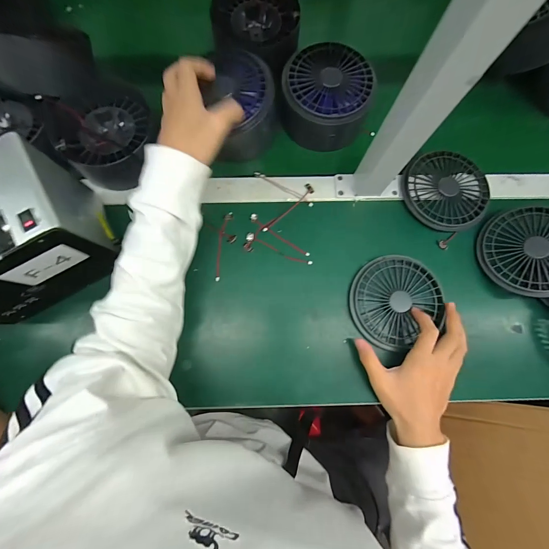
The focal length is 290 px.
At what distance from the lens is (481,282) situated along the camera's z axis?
46.5 cm

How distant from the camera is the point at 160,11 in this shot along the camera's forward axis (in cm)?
74.2

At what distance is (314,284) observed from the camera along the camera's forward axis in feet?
1.400

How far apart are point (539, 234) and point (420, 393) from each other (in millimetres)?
283

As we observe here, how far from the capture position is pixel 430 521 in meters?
0.330

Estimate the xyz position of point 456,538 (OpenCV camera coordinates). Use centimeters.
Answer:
(20.8, 30.2, 32.8)

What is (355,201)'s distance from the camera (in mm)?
449

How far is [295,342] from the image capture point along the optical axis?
42.2 centimetres

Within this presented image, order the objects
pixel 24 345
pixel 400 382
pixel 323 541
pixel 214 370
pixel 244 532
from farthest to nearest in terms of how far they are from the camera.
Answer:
pixel 24 345 > pixel 214 370 > pixel 400 382 > pixel 323 541 > pixel 244 532

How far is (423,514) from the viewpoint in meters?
0.333

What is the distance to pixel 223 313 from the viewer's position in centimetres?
41.8

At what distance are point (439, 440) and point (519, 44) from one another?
592mm

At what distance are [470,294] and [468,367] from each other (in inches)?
5.71

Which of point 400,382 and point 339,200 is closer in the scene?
point 400,382

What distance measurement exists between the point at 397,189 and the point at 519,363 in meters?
0.340

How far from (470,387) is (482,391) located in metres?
0.017

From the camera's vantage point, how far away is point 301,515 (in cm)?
30.8

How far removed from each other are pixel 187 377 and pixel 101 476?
0.218 m

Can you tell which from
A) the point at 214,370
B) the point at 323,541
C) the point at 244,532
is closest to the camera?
the point at 244,532

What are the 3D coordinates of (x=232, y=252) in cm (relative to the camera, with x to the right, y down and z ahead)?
(-6.3, -3.2, 42.9)

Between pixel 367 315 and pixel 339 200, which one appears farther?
pixel 339 200

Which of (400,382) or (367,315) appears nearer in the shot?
(400,382)

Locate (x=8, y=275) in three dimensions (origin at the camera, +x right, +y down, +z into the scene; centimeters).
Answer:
(-28.2, 0.1, 30.4)
